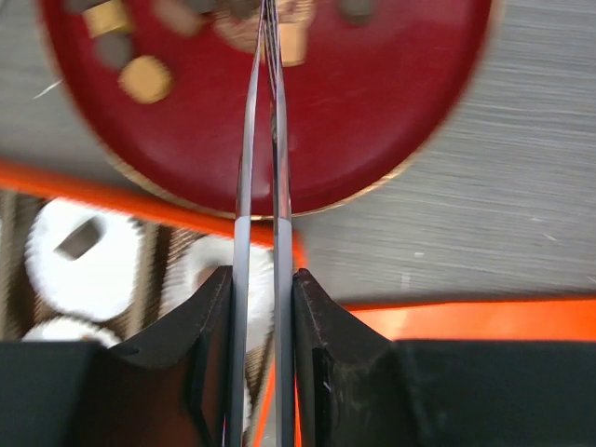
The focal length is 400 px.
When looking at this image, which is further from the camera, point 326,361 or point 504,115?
point 504,115

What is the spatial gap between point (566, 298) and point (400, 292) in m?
0.123

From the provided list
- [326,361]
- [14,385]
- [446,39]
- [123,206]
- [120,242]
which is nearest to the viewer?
[14,385]

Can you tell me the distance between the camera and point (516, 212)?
306mm

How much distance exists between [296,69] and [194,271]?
6.56 inches

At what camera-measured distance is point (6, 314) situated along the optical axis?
284mm

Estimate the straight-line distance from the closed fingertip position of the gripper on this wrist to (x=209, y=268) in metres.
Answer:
0.164

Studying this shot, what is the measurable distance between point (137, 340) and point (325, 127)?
23.8cm

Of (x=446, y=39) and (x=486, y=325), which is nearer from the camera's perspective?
(x=446, y=39)

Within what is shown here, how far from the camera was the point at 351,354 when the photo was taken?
7.3 cm

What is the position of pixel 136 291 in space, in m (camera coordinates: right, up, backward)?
(-0.113, -0.047, -0.273)

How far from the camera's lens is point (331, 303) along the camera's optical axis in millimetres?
108

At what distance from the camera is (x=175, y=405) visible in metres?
0.056

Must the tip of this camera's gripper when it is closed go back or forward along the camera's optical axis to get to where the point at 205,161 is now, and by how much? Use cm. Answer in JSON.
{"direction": "forward", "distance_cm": 15.0}

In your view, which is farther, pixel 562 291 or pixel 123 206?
pixel 562 291

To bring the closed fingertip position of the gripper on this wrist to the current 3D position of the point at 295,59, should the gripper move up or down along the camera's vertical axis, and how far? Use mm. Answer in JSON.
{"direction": "up", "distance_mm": 132}

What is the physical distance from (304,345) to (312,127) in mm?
224

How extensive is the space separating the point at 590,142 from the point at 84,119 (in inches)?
14.03

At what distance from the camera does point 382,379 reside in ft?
0.141

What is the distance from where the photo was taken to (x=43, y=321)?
31.1cm

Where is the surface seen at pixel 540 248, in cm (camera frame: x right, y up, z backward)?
(18.0, -1.9, -31.1)

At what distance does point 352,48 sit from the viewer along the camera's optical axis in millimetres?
284

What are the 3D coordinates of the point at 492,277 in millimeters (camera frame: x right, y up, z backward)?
(147, -41, -316)

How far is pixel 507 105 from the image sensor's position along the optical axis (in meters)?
0.292

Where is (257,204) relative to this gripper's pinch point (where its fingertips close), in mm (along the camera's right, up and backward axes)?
(-15, 33, -134)

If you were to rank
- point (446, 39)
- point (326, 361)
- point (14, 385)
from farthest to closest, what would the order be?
1. point (446, 39)
2. point (326, 361)
3. point (14, 385)

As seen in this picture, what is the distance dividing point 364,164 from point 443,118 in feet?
0.195
